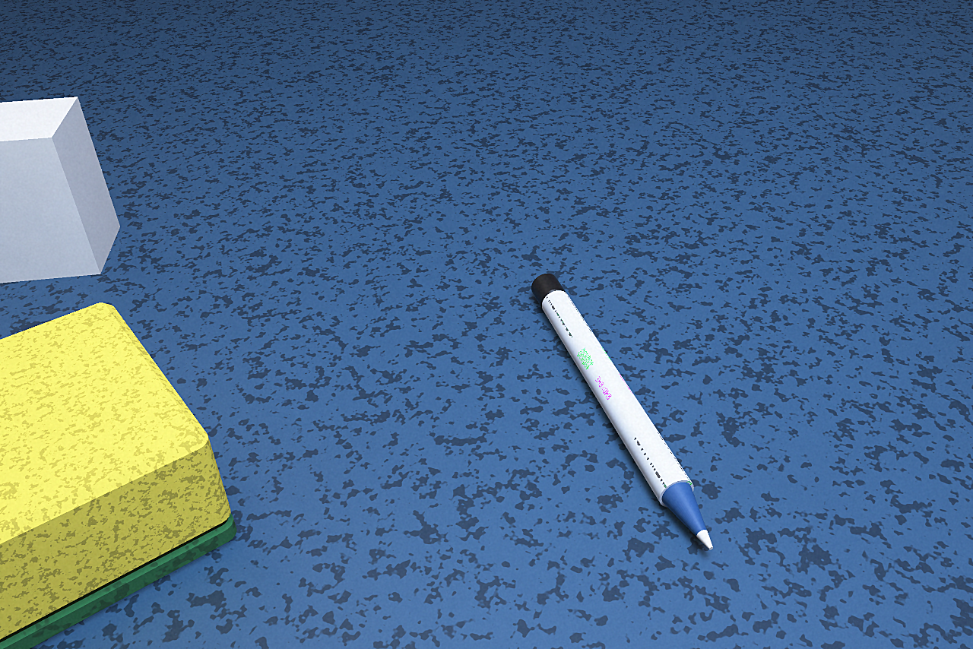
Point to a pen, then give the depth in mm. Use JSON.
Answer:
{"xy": [621, 406], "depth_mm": 233}

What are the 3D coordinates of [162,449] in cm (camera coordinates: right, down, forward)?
(-7.0, 2.7, 18.9)

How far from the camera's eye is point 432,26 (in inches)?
20.08

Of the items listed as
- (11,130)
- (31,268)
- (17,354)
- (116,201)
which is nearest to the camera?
(17,354)

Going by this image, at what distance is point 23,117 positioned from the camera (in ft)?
0.951

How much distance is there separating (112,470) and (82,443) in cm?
1.3

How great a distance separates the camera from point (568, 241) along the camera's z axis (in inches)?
12.47

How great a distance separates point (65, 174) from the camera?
28.5cm

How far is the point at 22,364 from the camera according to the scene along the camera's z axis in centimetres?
21.4

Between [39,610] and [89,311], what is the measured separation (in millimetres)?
79

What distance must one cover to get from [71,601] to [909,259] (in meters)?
0.274

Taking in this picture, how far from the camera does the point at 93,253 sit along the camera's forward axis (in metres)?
0.303

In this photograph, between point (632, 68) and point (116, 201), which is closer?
point (116, 201)

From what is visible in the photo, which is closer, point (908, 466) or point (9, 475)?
point (9, 475)

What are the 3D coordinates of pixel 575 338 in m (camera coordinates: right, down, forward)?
(0.026, 0.004, 0.257)

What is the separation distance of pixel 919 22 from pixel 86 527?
49.8cm

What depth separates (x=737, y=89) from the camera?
0.423 m

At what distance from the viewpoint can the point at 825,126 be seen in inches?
15.24
